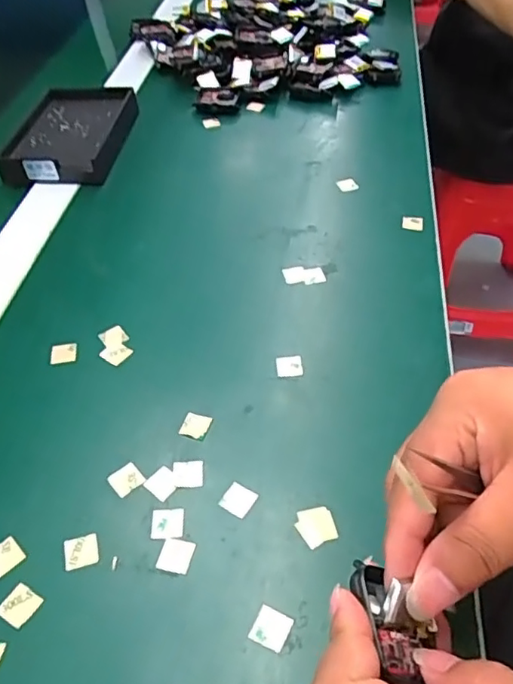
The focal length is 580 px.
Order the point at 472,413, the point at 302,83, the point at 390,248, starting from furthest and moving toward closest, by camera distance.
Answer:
the point at 302,83 → the point at 390,248 → the point at 472,413

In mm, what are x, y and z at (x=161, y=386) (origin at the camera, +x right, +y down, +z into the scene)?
(-58, 27, 350)

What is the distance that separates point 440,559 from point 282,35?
0.58 m

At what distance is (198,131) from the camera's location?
1.849 ft

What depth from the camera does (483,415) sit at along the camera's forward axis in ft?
0.71

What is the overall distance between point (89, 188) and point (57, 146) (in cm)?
6.3

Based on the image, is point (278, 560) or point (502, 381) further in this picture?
point (278, 560)

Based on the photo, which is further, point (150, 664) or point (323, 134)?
point (323, 134)

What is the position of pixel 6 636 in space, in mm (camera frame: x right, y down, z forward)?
(-111, 131, 256)

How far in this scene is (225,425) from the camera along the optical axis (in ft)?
1.08

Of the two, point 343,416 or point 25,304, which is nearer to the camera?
point 343,416

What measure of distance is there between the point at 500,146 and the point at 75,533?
35.85 inches

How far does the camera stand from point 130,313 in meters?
0.39

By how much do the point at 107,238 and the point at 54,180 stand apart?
92 millimetres

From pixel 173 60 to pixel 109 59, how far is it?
1.25 metres

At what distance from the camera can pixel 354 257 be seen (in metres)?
0.43

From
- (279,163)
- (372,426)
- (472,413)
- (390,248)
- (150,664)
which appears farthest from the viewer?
(279,163)

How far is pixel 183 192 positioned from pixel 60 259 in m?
0.12

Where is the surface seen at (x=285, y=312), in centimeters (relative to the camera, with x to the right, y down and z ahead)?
(2.0, -1.9, 38.9)

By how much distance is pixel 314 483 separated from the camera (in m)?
0.30

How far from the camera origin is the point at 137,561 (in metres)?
0.28

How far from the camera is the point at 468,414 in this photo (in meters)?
0.22

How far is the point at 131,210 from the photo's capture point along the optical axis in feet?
1.58
